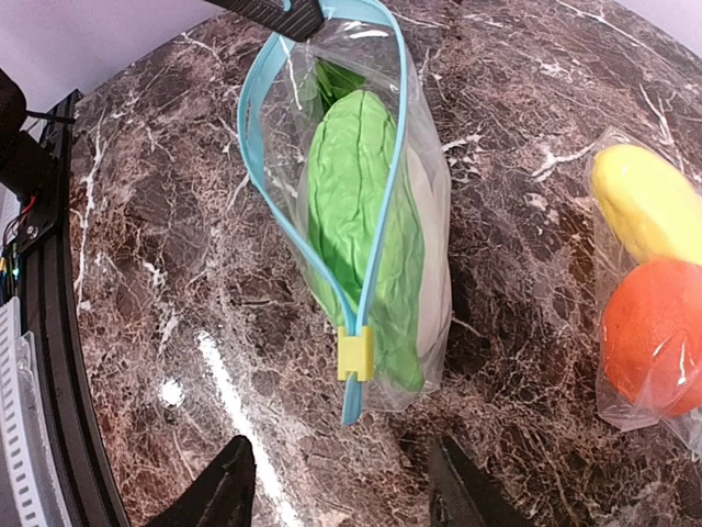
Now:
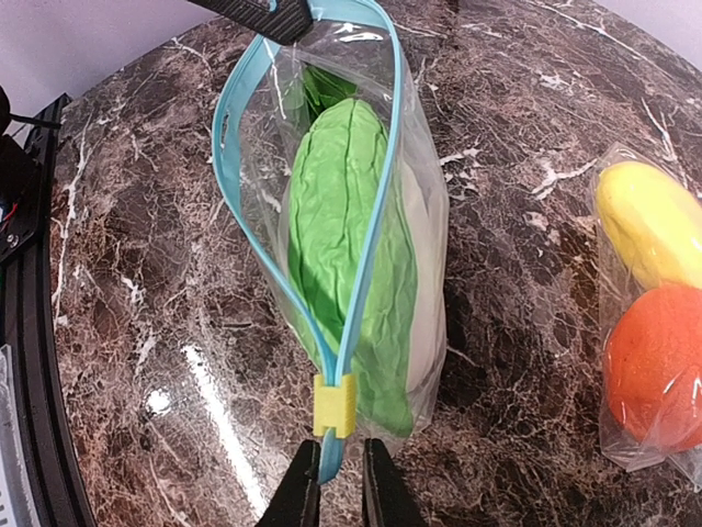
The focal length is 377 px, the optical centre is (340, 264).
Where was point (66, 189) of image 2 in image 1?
[83, 181]
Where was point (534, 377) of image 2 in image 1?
[535, 346]
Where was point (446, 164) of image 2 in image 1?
[451, 149]
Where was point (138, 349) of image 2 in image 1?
[161, 329]
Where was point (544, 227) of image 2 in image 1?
[544, 208]
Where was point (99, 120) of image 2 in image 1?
[113, 114]
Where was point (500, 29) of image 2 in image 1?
[502, 19]
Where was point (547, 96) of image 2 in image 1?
[547, 83]
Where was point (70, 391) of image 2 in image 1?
[95, 372]
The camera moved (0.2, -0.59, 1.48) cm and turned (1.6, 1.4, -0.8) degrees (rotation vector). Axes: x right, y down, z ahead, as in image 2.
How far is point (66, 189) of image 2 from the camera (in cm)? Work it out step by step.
In image 1: (83, 181)
Lens distortion: too large to triangulate
Estimated depth ≈ 30.5 cm
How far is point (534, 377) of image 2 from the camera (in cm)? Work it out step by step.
In image 1: (535, 346)
Lens distortion: too large to triangulate
Estimated depth ≈ 16.7 cm
